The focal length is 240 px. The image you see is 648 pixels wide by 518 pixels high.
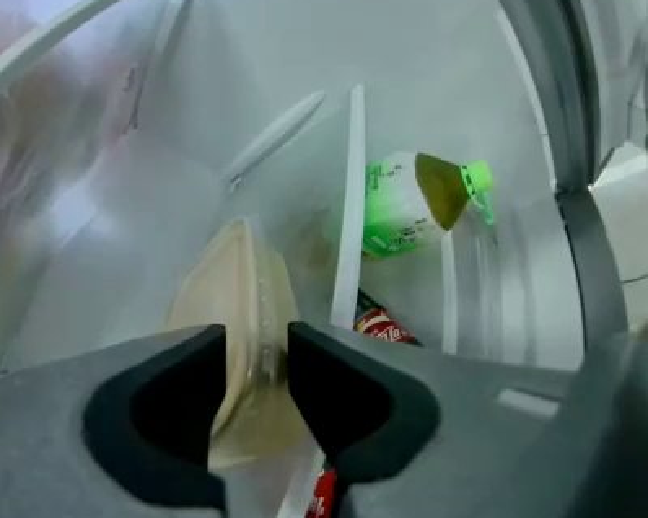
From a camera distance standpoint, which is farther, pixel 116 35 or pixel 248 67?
pixel 248 67

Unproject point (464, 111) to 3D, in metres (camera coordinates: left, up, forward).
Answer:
(-0.166, 0.153, 0.238)

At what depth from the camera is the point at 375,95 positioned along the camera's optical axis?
0.228 metres

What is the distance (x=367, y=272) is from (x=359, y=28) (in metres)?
0.286

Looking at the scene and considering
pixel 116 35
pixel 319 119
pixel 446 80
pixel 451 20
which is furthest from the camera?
pixel 319 119

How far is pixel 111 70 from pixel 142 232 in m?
0.223

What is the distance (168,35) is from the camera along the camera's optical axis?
145mm

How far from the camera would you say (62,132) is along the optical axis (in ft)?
0.313

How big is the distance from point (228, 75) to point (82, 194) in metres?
0.244

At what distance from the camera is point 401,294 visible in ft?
1.008

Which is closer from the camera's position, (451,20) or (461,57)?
(451,20)

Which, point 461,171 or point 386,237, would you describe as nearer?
point 461,171

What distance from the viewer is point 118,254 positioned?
0.254 meters

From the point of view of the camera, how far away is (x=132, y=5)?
75 millimetres

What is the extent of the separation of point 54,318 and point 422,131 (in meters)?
0.501

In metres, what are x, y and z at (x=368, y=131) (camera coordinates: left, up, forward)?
(-0.059, 0.149, 0.273)

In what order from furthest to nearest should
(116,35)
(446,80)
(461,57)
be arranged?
1. (446,80)
2. (461,57)
3. (116,35)

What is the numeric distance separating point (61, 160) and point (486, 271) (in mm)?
424

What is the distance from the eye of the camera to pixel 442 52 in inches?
7.09

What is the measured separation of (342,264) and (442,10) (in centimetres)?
22.8

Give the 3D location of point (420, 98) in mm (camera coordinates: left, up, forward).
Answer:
(-112, 163, 228)

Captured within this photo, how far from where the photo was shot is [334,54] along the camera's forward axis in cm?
18.6

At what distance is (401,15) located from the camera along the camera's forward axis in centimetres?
15.1
